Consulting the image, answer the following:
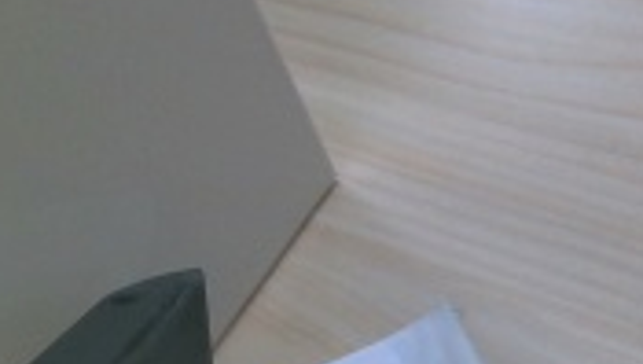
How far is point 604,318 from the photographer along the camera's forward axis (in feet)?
0.581

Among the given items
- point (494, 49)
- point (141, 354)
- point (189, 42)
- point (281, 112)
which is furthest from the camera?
point (494, 49)

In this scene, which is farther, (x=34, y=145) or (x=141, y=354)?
(x=34, y=145)

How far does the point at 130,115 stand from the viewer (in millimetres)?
171

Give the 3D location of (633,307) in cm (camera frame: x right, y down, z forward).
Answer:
(7.3, 2.9, 17.6)

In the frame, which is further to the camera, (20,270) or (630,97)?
(630,97)

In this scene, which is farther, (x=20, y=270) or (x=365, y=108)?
(x=365, y=108)

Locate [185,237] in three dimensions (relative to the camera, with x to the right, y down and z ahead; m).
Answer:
(-0.030, 0.013, 0.191)

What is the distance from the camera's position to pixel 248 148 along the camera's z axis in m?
0.201

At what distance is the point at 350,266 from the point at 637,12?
12.0 centimetres

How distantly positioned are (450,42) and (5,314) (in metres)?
0.160

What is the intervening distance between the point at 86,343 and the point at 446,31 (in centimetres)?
20.3

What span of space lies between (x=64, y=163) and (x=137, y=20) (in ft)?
0.104

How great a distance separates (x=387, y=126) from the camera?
0.799ft

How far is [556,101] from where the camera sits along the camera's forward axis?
0.228m

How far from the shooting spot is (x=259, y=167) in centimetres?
20.6

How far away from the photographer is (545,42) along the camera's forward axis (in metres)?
0.246

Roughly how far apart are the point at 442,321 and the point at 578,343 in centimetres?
3.4

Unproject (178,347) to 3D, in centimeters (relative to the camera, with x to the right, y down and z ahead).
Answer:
(-1.6, 1.9, 9.2)

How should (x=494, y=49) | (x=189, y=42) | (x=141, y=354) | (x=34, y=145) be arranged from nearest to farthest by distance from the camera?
(x=141, y=354) < (x=34, y=145) < (x=189, y=42) < (x=494, y=49)

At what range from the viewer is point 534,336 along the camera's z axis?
181 mm

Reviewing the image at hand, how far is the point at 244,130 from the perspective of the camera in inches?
7.81

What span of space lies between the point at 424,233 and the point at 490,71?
0.063m
